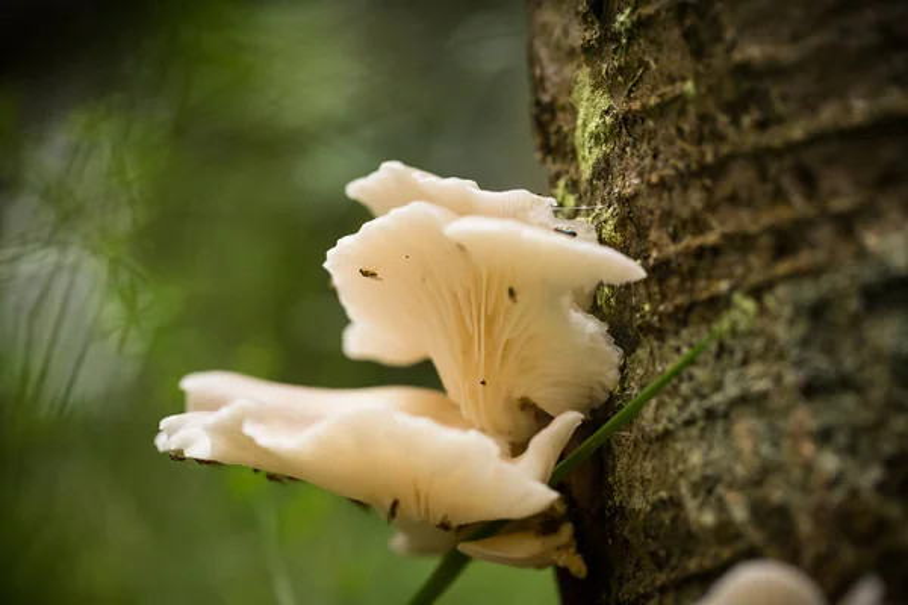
Please give distance of the mushroom cluster at (x=478, y=353) from the thin green stem at (x=628, y=412). [metres] Roughly is fine.
0.05 metres.
what's the gap in depth from the thin green stem at (x=628, y=412) to the mushroom cluster at (x=478, y=353)
[metres] Roughly is fine.
0.04 metres.
What's the distance from my viewpoint to the white mushroom at (x=362, y=448)? [metres] Roughly is fine.
0.21 metres.
Could you estimate how far pixel (x=612, y=351) is from the camera? [metres] Roughly is fine.
0.23 metres.
